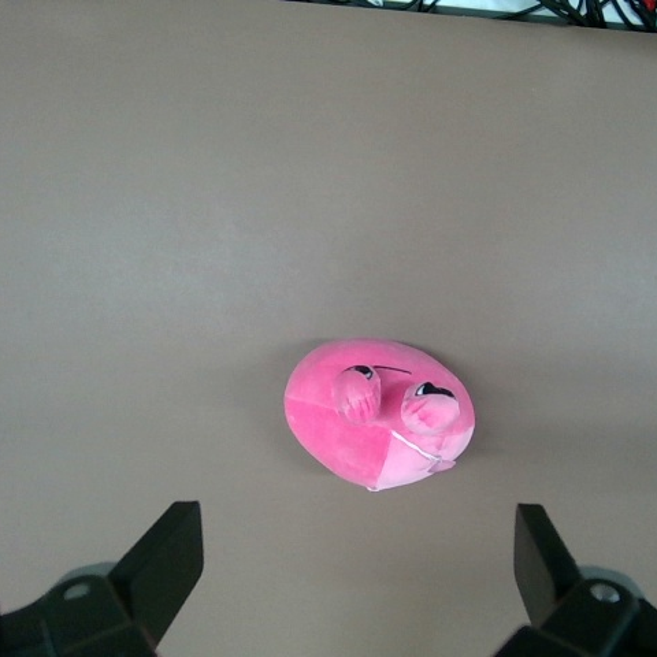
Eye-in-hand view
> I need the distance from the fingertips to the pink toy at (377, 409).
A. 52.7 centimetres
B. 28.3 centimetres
B
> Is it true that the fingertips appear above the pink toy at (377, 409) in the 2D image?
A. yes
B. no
B
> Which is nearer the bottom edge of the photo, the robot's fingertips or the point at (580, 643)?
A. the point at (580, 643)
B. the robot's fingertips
A
